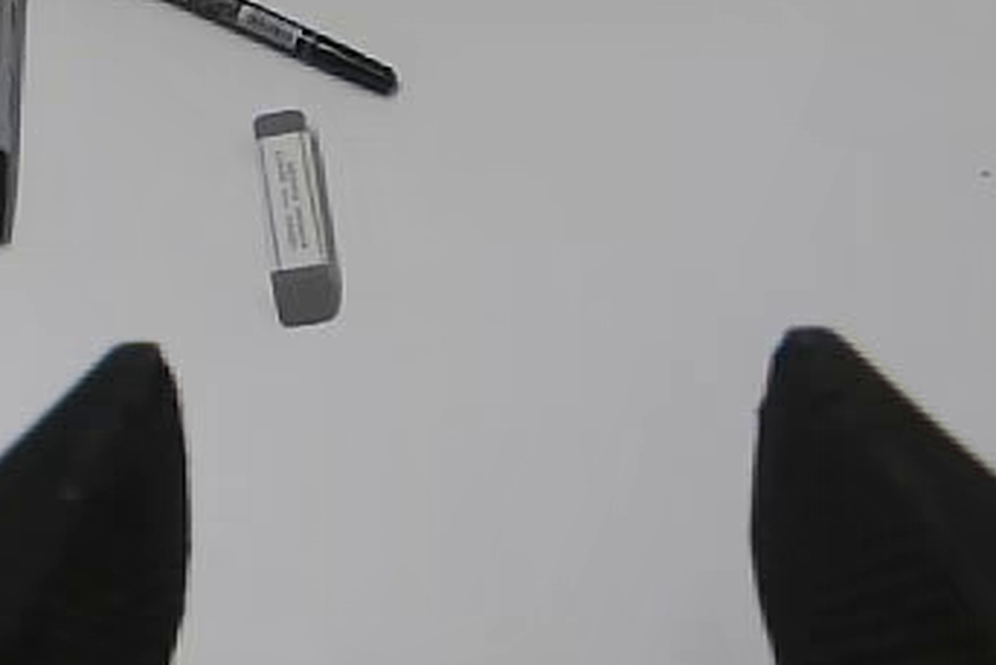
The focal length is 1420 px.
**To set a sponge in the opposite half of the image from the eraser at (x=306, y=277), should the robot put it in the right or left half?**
right

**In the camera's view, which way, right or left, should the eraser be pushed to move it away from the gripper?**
left

